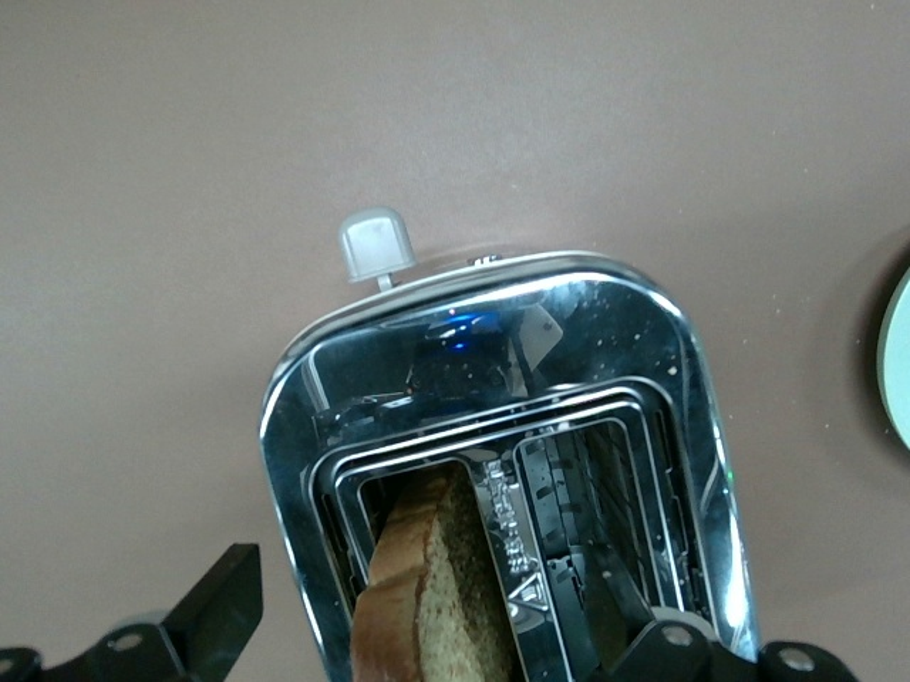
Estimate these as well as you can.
The side of the gripper that the toaster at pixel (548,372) is on is the right.
Centering the claw on the slice means moving it 0.1in to the right and 0.7in down.
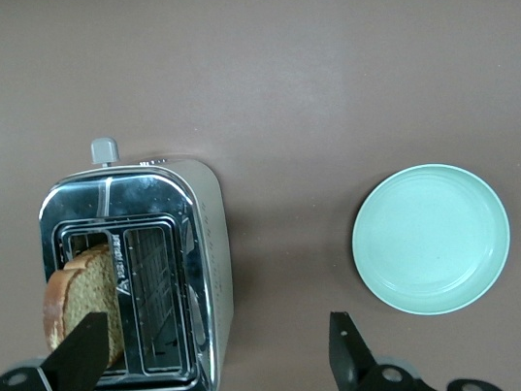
The side of the gripper that the mint-green plate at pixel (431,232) is on is the right.
Centering the claw on the toaster means moving it 2.6in to the left and 0.6in up.
